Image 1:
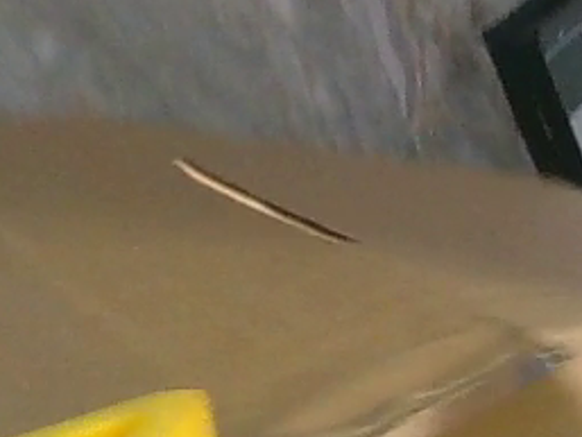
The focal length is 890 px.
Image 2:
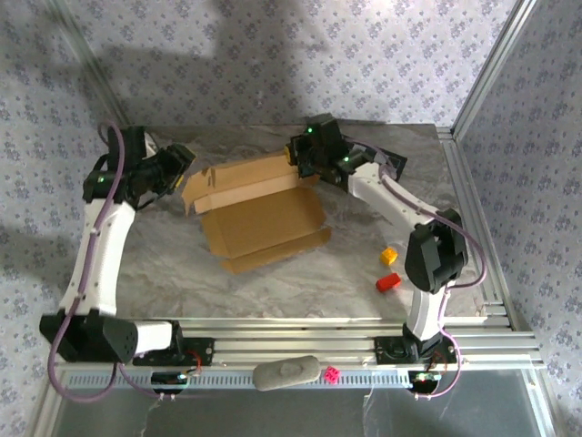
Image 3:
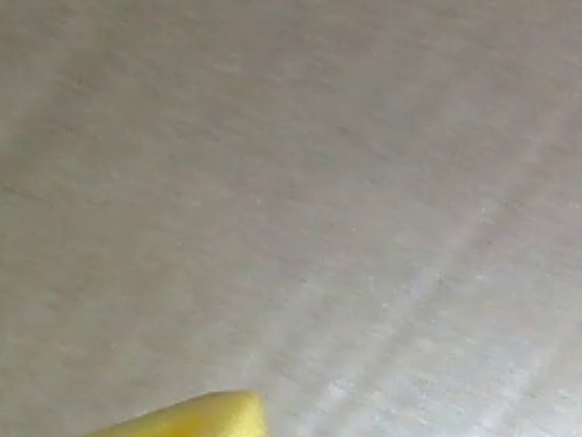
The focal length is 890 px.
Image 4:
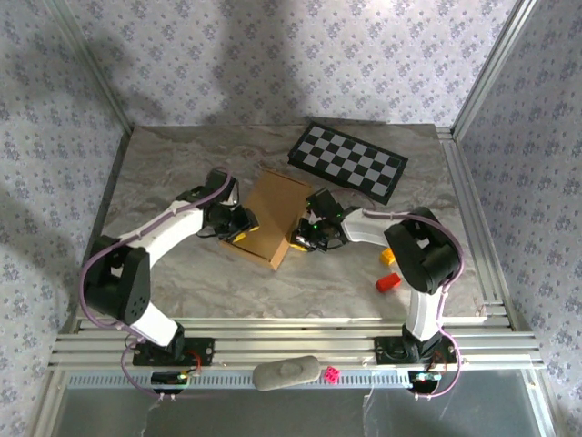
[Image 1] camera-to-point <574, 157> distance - 20.0 inches.
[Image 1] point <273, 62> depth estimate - 16.8 inches.
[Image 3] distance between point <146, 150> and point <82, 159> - 0.4 inches.
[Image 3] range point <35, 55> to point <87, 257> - 1.3 inches.
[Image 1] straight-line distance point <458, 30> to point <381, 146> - 3.4 inches.
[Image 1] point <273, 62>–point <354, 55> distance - 2.0 inches.
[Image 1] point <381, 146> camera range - 18.4 inches.
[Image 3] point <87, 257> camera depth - 5.8 inches.
